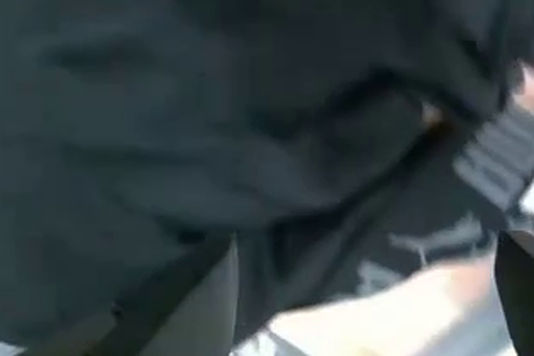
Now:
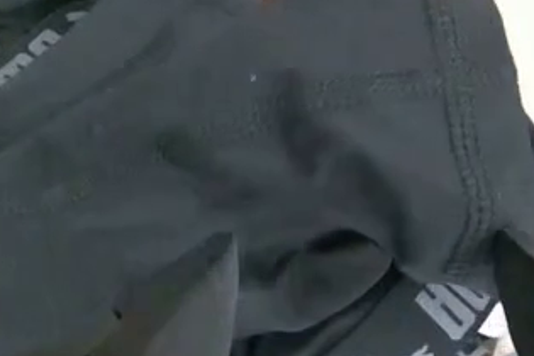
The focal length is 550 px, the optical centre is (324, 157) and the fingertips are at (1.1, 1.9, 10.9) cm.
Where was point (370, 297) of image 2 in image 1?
[399, 163]
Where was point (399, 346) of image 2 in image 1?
[441, 218]
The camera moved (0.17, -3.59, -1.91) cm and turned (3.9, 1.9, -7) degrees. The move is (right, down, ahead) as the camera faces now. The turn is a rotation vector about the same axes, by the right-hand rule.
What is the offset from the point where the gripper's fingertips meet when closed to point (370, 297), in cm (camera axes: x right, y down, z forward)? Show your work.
Match in image 1: (399, 163)
Lens distortion: small
Without the rotation = (399, 163) rotated by (-3.9, -1.9, 7) degrees = (377, 208)
Shift in y = 208 - 297 = -89 px
Pixels from centre = 208 - 157 = 51 px
Depth = (focal length * move down - pixels from centre * move ahead) / shift = (550 * (-3.59) - 51 * (-1.91)) / (-89) = (-1974.5 - (-97.41)) / (-89) = -1877.09 / (-89) = 21.1 cm
Right of the camera = (x - centre x) * depth / focal length = (370 - 324) * 21.1 / 550 = 1.8 cm
Down from the camera = (y - centre y) * depth / focal length = (297 - 157) * 21.1 / 550 = 5.4 cm
Offset = (right, down, depth) - fingertips = (1.8, 5.4, 21.1) - (1.1, 1.9, 10.9) = (0.7, 3.5, 10.2) cm
Between the fingers? no
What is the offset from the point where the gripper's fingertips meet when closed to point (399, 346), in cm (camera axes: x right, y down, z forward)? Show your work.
Match in image 1: (441, 218)
Lens distortion: small
Without the rotation = (441, 218) rotated by (-3.9, -1.9, 7) degrees = (413, 268)
Shift in y = 268 - 346 = -78 px
Pixels from centre = 268 - 157 = 111 px
Depth = (focal length * move down - pixels from centre * move ahead) / shift = (550 * (-3.59) - 111 * (-1.91)) / (-78) = (-1974.5 - (-212.01)) / (-78) = -1762.49 / (-78) = 22.6 cm
Right of the camera = (x - centre x) * depth / focal length = (399 - 324) * 22.6 / 550 = 3.1 cm
Down from the camera = (y - centre y) * depth / focal length = (346 - 157) * 22.6 / 550 = 7.8 cm
Offset = (right, down, depth) - fingertips = (3.1, 7.8, 22.6) - (1.1, 1.9, 10.9) = (2.0, 5.9, 11.7) cm
Between the fingers? no
